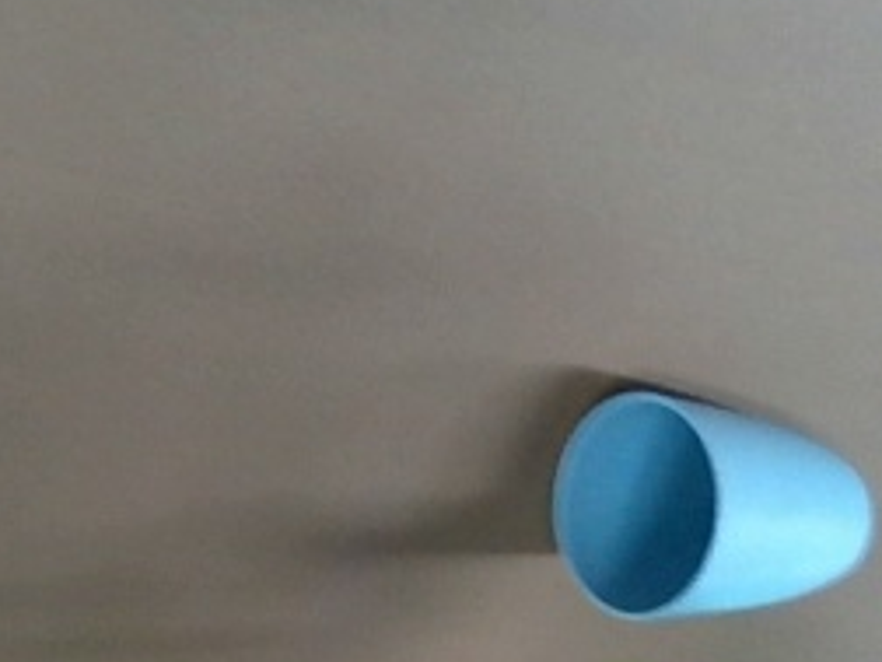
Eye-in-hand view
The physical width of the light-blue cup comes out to 6.9 cm.
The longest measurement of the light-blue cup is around 12.0 cm.
